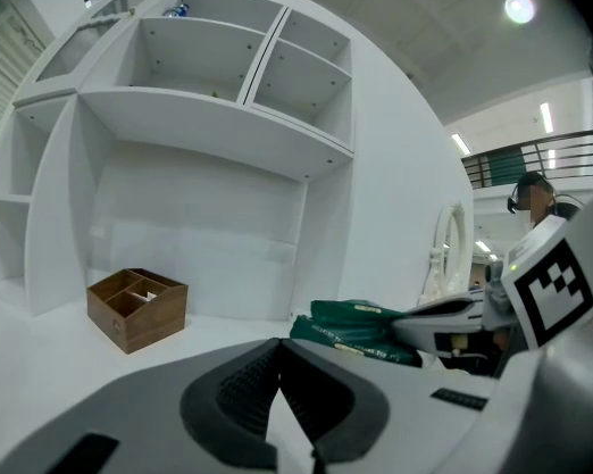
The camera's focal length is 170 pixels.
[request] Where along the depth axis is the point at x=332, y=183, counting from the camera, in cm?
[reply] 49.2 cm
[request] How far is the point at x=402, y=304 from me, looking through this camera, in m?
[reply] 0.857 m
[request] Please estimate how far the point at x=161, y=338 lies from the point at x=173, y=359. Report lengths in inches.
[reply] 2.9 in
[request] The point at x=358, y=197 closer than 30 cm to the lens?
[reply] No
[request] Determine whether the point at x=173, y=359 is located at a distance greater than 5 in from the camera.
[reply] Yes
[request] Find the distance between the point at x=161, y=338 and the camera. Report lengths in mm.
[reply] 256 mm
